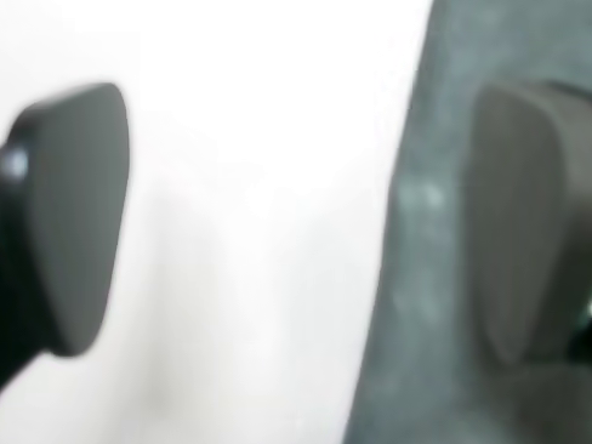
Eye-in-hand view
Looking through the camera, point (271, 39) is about 15 cm away.
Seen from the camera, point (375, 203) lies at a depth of 15 cm.
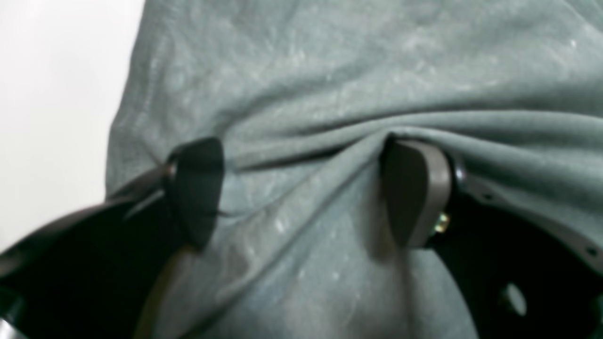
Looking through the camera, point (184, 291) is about 9 cm away.
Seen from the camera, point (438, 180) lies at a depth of 7 cm.
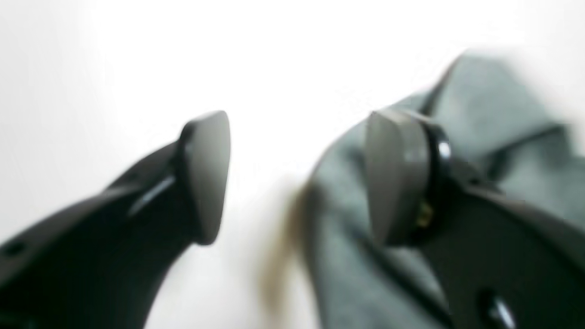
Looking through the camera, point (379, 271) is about 17 cm away.
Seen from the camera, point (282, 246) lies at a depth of 15 cm.
